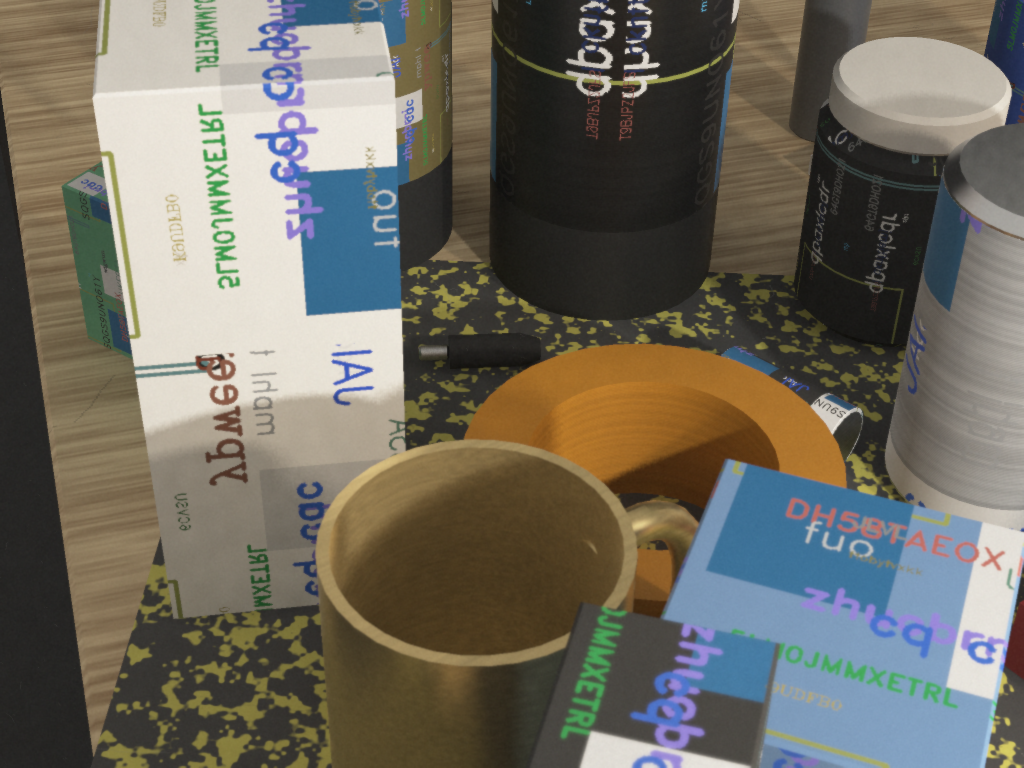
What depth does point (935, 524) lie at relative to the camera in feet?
1.195

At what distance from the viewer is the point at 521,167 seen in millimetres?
621

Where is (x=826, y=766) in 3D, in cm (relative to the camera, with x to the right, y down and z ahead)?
(5.8, 7.1, 31.6)

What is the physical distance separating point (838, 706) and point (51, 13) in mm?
633

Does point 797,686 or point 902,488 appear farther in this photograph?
point 902,488

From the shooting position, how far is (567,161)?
60.7 centimetres

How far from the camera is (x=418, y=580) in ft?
1.449

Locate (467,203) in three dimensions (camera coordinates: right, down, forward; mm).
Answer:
(-18, -75, 709)

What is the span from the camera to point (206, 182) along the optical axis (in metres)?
0.429

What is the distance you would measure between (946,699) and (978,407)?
21.4cm

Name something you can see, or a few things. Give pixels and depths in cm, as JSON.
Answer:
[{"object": "plug", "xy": [485, 350], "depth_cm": 61.6}, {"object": "mug", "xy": [467, 589], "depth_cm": 44.9}]

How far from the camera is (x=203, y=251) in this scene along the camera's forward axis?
44.2 centimetres

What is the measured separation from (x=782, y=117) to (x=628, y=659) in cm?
51.1

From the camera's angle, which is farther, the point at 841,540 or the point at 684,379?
the point at 684,379

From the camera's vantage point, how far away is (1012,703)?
0.505 meters

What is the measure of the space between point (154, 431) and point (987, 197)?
24.7 cm

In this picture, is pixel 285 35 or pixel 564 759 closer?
pixel 564 759

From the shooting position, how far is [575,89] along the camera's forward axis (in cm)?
58.8
